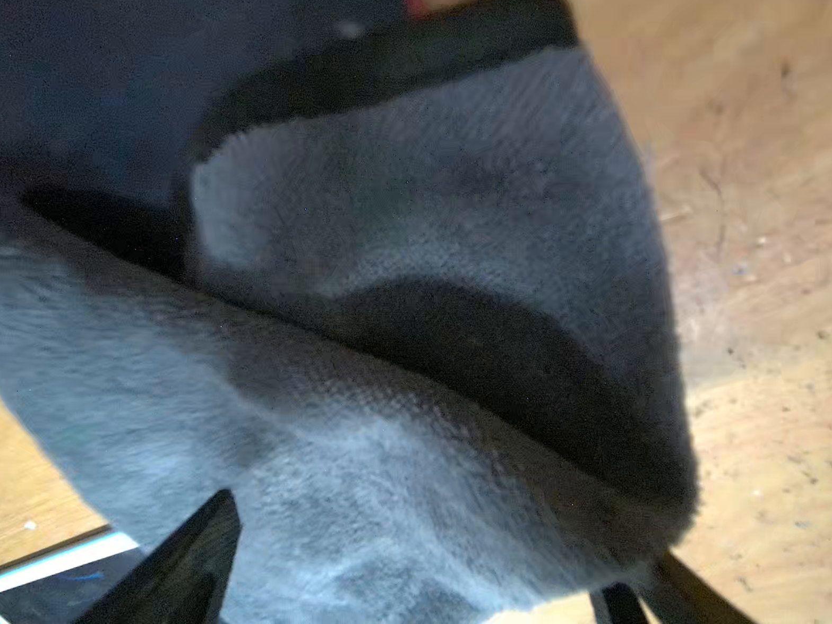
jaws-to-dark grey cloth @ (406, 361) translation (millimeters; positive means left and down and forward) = -4, -29, 21
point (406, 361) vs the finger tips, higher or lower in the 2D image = higher
